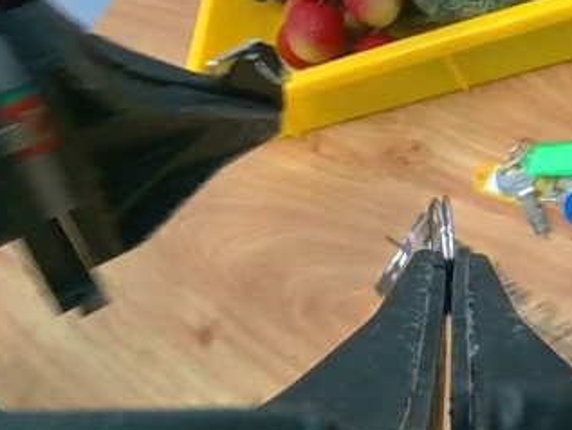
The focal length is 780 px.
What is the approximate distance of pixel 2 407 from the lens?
0.588m

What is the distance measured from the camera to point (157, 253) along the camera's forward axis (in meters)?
0.572

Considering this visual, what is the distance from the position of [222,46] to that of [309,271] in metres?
0.184

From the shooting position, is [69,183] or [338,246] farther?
[338,246]

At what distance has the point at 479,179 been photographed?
1.447 ft

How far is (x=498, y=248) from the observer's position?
0.416 meters

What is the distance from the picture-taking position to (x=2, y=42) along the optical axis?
20.9cm

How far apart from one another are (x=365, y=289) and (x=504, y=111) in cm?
13.6

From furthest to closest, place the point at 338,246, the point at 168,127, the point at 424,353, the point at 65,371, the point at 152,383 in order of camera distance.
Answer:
the point at 65,371, the point at 152,383, the point at 338,246, the point at 168,127, the point at 424,353

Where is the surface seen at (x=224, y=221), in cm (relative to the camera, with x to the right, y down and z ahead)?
(-3.8, 0.4, 54.7)

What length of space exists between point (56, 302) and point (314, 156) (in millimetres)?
294

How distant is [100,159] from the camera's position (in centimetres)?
25.8

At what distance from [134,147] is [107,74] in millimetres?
37

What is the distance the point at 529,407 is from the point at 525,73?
45.4 cm

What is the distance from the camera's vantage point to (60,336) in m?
0.589

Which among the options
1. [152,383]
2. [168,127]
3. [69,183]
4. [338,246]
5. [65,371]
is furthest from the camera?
[65,371]

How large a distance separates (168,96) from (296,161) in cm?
28.2

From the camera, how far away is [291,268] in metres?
0.495

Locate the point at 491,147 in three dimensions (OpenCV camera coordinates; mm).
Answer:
(123, -40, 448)

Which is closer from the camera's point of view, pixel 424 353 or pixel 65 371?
pixel 424 353

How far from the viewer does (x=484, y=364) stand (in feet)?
0.284

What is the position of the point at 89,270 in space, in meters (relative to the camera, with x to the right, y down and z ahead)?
(-0.059, 0.017, 0.259)
